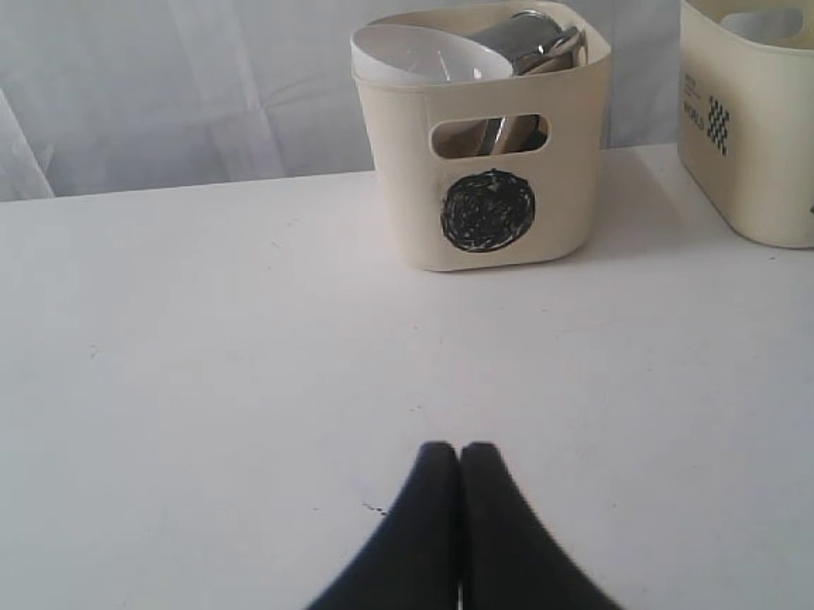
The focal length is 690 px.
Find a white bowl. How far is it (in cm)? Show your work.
Position in the image: (390, 52)
Endpoints: (353, 54), (500, 54)
Span in the image = 500 - 353 = 147 px
Physical span: about 11.4 cm
Distance = focal length * physical span / span in the image = 690 * 11.4 / 147 = 53.5 cm
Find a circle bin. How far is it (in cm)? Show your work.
Position in the image: (512, 208)
Endpoints: (372, 148), (602, 123)
Span in the image = sqrt((602 - 372)^2 + (148 - 123)^2) = 231 px
Physical span: about 17.6 cm
Distance = focal length * physical span / span in the image = 690 * 17.6 / 231 = 52.6 cm
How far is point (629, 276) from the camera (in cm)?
54.4
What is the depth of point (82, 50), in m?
0.802
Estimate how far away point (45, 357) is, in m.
0.512
